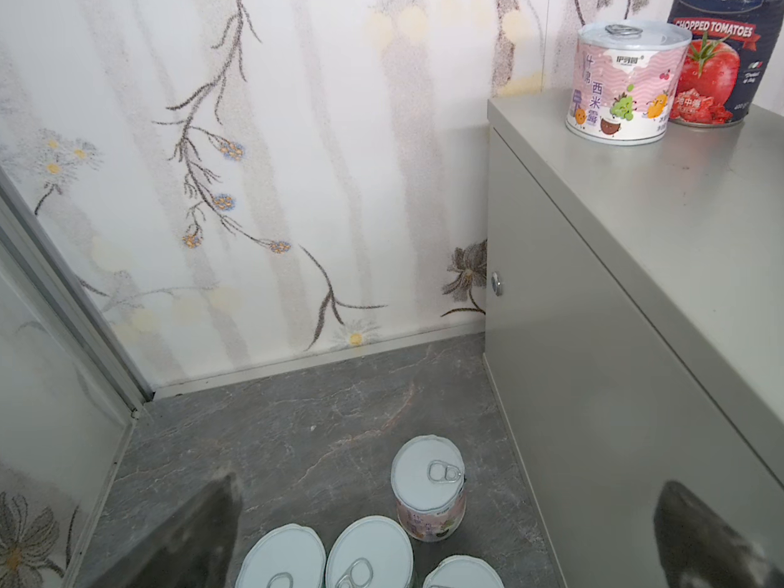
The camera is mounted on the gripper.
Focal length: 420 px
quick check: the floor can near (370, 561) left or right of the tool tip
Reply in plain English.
Relative to the gripper, the floor can near (370, 561) is on the left.
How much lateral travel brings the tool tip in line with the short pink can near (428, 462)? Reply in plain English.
The lateral shift required before the jaws line up with the short pink can near (428, 462) is 1.3 cm left.
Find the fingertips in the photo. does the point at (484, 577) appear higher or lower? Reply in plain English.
The point at (484, 577) is lower in the photo.
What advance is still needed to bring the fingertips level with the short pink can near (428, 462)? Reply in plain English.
Along the gripper's pointing direction, the short pink can near (428, 462) lies ahead of the fingertips by 23.3 cm.
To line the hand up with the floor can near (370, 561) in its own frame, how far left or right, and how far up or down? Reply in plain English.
The alignment correction needed for the floor can near (370, 561) in the end effector's frame is 6.2 cm left and 29.7 cm down.
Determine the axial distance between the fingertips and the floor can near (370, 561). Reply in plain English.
The gripper's remaining advance to be level with the floor can near (370, 561) is 15.3 cm.
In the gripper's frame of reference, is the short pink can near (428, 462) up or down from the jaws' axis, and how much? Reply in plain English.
The gripper's vertical error to the short pink can near (428, 462), expressed in its own frame, is 28.0 cm down.
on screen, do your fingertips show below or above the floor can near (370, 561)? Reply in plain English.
The fingertips appear above the floor can near (370, 561) in the picture.
